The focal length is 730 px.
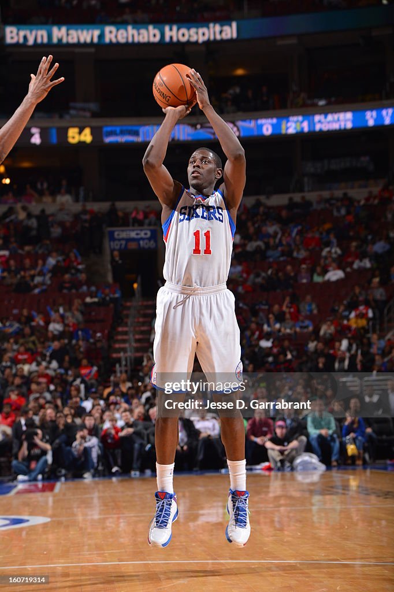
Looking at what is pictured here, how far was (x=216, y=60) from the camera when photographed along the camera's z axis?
2708 cm

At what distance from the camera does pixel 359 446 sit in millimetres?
12812

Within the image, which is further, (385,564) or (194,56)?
(194,56)

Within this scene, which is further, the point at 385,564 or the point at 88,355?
the point at 88,355

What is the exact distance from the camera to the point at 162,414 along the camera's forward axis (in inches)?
201

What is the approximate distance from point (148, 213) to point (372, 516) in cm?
1724

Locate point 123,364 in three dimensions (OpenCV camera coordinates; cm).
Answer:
(-169, 158, 1689)

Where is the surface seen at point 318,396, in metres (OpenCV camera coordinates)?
(2.16, 1.79, 13.02)

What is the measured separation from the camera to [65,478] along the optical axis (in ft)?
40.2

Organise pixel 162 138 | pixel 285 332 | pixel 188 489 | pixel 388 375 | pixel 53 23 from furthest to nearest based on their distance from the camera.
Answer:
pixel 53 23
pixel 285 332
pixel 388 375
pixel 188 489
pixel 162 138

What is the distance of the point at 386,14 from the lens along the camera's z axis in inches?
886

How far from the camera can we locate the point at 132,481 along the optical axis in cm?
1162

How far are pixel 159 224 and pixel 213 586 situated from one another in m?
19.1

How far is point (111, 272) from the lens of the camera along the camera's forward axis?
23.0 meters

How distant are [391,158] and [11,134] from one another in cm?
2350

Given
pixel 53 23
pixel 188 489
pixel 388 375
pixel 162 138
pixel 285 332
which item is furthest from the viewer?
pixel 53 23

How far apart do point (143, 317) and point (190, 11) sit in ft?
34.6

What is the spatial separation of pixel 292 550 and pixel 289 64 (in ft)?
77.6

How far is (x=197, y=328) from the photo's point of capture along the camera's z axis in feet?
16.7

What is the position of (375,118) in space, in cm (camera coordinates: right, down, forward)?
(540, -537, 2208)

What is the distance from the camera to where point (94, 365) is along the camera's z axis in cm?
1639

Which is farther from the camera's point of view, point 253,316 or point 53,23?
point 53,23

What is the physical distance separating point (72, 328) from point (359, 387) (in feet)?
23.3
